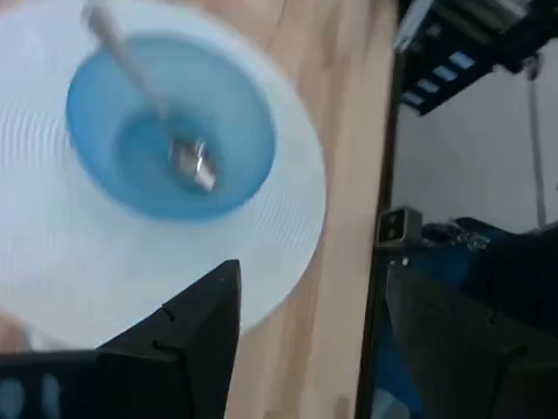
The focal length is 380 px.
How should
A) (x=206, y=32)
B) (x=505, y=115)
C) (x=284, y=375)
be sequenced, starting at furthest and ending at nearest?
(x=505, y=115)
(x=206, y=32)
(x=284, y=375)

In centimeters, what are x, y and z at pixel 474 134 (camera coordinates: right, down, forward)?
(110.3, -42.2, 209.9)

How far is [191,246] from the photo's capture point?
0.36 metres

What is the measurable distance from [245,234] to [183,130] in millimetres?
126

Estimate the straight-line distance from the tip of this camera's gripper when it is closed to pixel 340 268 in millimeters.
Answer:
331

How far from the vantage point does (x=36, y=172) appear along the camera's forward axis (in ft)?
1.06

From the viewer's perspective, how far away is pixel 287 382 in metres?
0.36

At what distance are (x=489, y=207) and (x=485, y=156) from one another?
0.31m

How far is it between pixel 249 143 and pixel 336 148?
0.16 m

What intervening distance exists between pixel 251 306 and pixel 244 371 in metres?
0.06

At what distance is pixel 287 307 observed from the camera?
388 millimetres

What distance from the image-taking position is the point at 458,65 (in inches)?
29.20

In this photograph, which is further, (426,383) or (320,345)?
(320,345)

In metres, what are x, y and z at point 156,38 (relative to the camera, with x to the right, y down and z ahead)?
(-0.108, -0.150, 0.334)

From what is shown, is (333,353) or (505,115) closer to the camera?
(333,353)

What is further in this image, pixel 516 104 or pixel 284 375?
pixel 516 104

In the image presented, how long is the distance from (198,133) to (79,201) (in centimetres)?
13.4

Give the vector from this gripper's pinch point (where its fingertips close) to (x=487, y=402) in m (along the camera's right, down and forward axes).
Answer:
(0.024, 0.012, -0.047)

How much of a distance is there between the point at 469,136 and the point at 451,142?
170 millimetres

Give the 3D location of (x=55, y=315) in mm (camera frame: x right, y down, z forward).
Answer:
(-177, 84, 297)

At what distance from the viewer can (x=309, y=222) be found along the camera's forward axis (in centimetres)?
42.9

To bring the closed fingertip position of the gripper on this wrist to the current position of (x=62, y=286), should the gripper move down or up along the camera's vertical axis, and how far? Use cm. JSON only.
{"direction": "down", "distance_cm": 4.2}

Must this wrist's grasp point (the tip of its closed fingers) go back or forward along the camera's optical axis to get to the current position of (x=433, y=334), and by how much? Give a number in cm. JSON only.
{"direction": "back", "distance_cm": 3.0}

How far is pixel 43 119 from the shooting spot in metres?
0.34

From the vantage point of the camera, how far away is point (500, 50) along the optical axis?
0.70m

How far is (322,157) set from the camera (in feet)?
1.55

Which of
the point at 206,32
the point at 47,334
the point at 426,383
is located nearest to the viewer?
the point at 426,383
